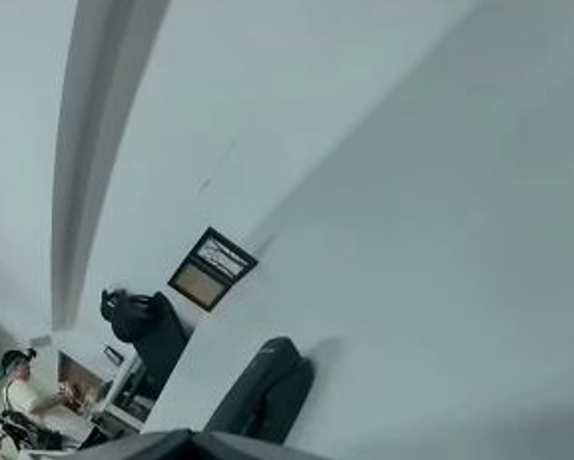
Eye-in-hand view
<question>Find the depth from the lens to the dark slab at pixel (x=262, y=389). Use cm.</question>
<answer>24.9 cm</answer>
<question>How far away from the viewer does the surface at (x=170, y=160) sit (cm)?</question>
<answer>91.1 cm</answer>
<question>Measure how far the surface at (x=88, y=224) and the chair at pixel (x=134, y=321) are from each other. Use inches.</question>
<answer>23.0 in</answer>
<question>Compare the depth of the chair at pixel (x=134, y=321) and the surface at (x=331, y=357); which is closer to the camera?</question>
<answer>the surface at (x=331, y=357)</answer>
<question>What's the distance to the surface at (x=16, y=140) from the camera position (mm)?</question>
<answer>783 mm</answer>
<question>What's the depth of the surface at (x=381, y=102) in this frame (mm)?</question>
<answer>668 mm</answer>
